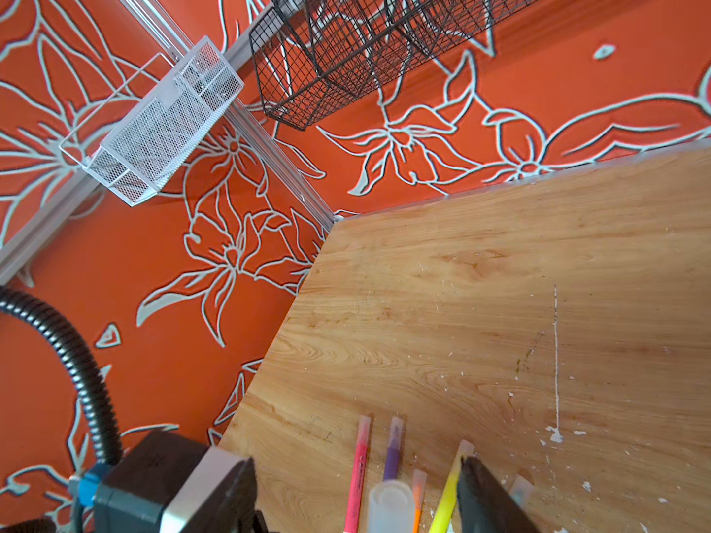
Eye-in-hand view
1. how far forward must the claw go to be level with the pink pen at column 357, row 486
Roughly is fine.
That'd be 8 in.
